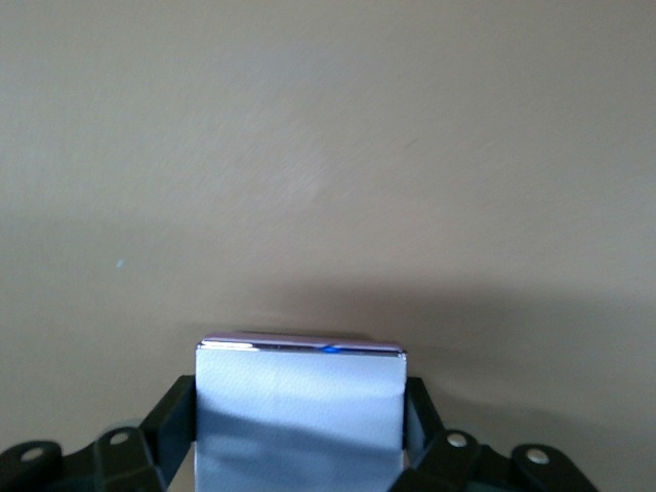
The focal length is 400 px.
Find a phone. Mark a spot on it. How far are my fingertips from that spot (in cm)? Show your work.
Where the fingertips would meet: at (304, 392), depth ≈ 16.4 cm
Phone: at (299, 414), depth ≈ 13.3 cm
Forward = object depth - fingertip depth = 13.3 - 16.4 = -3.1 cm
Right of the fingertips ≈ 0.0 cm
Down from the fingertips ≈ -0.4 cm
Distance = sqrt(forward^2 + right^2 + down^2) = sqrt((-3.1)^2 + 0.0^2 + (-0.4)^2) = 3.1 cm
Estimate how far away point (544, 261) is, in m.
0.152
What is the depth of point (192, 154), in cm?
16.4
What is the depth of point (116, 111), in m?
0.167
